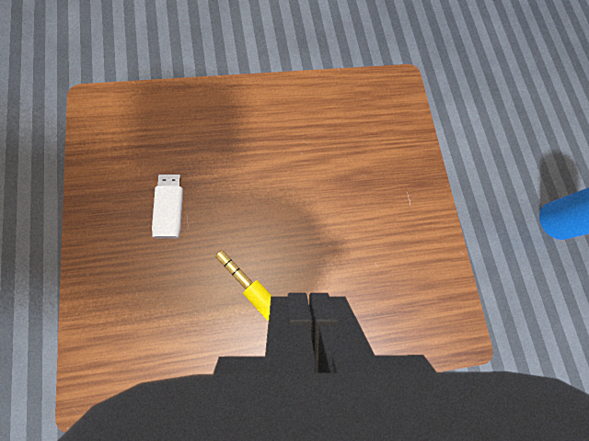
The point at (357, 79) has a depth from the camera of 26.9 centimeters.
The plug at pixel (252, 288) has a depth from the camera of 20.9 centimeters.
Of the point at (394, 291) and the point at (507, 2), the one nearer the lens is the point at (394, 291).
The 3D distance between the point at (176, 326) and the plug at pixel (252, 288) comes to 5.4 centimeters.
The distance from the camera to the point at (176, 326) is 21.1 centimeters.
